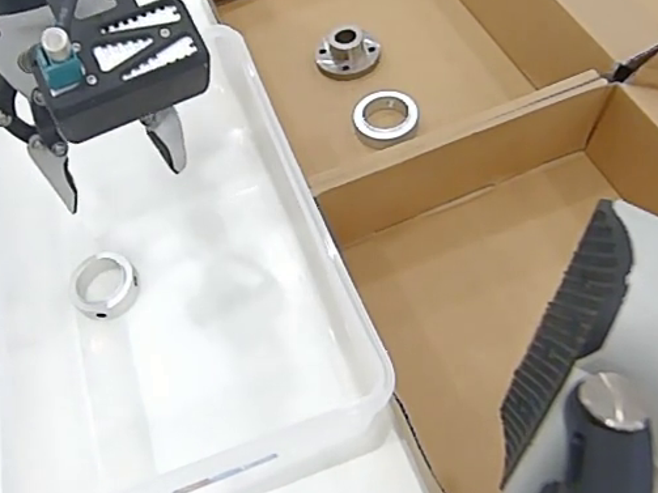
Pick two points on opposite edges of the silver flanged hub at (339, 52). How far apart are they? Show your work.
Physical size ≈ 5.4 cm
Edge pixels: (315, 52), (380, 52)
Size in the image = 380 − 315 = 65 px
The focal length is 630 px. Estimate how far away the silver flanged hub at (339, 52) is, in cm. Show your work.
Depth = focal length × physical size ÷ size in the image = 630 × 5.4 ÷ 65 = 52.3 cm
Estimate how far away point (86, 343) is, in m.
0.45
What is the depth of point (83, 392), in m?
0.43
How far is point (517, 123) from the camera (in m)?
0.41
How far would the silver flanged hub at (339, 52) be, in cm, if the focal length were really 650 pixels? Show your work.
Depth = focal length × physical size ÷ size in the image = 650 × 5.4 ÷ 65 = 54.0 cm
